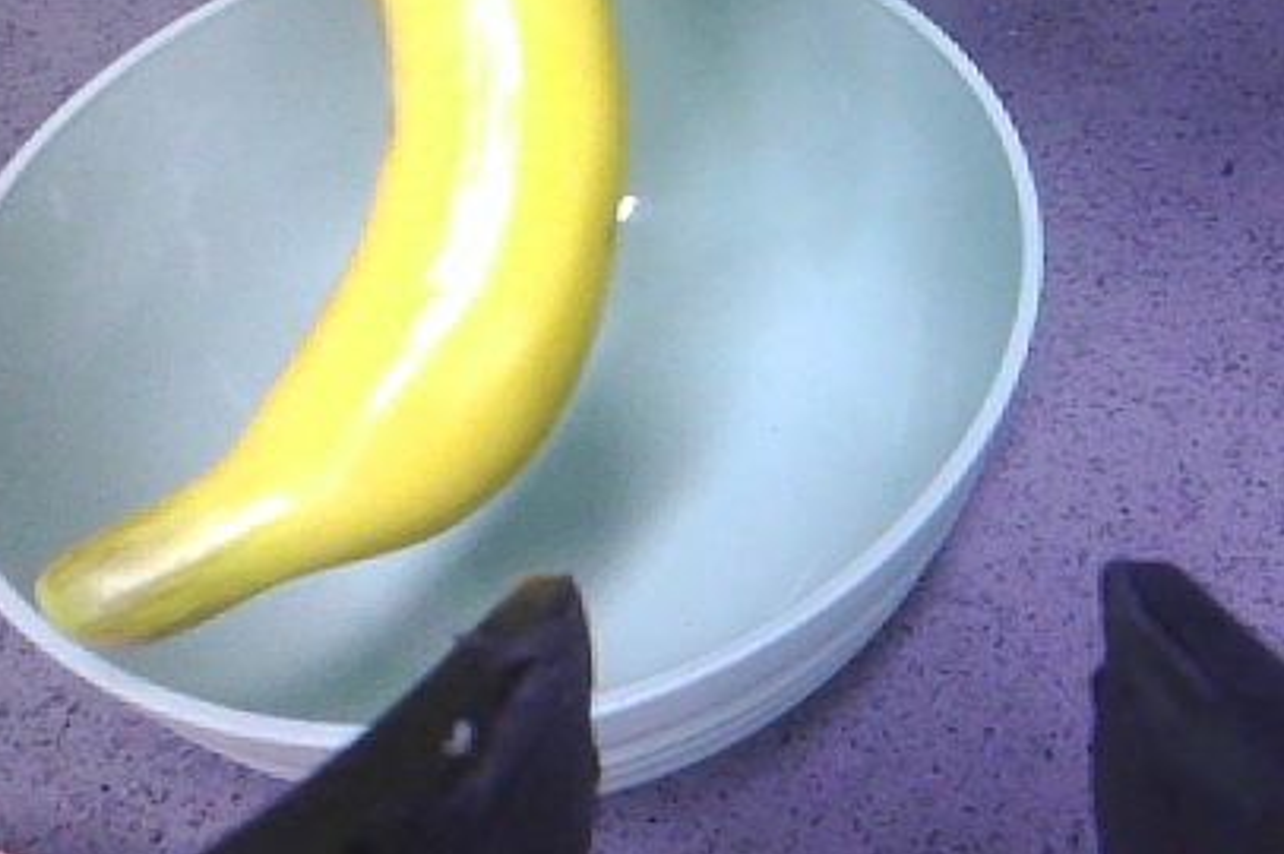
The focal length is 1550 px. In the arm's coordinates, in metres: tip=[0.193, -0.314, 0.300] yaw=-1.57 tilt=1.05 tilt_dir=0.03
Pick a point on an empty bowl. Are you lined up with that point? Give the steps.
Empty bowl: pixel (770, 343)
Going straight down, the gripper lands: below the image
Gap right in the image ≈ -0.018 m
Gap up in the image ≈ 0.175 m
Image right, in the arm's axes = (cos(yaw), sin(yaw)) = (cos(-1.57), sin(-1.57)) = (0.001, -1.000)
Image up, in the arm's axes = (-sin(yaw), cos(yaw)) = (1.000, 0.001)
Move = gap right * image right + gap up * image up = -0.018 * (0.001, -1.000) + 0.175 * (1.000, 0.001) = (0.175, 0.018) m
Target = tip + move = (0.193, -0.314) + (0.175, 0.018) = (0.368, -0.296) m
Distance to move = sqrt(0.175^2 + 0.018^2) = 0.176 m
Lined up (within 0.02 m)? 0.176 >= 0.02, so no
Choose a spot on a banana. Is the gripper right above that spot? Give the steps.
Banana: pixel (453, 153)
Going straight down, the gripper lands: below the image
Gap right in the image ≈ -0.047 m
Gap up in the image ≈ 0.086 m
Image right, in the arm's axes = (cos(yaw), sin(yaw)) = (cos(-1.57), sin(-1.57)) = (0.001, -1.000)
Image up, in the arm's axes = (-sin(yaw), cos(yaw)) = (1.000, 0.001)
Move = gap right * image right + gap up * image up = -0.047 * (0.001, -1.000) + 0.086 * (1.000, 0.001) = (0.086, 0.047) m
Target = tip + move = (0.193, -0.314) + (0.086, 0.047) = (0.279, -0.267) m
Distance to move = sqrt(0.086^2 + 0.047^2) = 0.098 m
Lined up (within 0.02 m)? 0.098 >= 0.02, so no
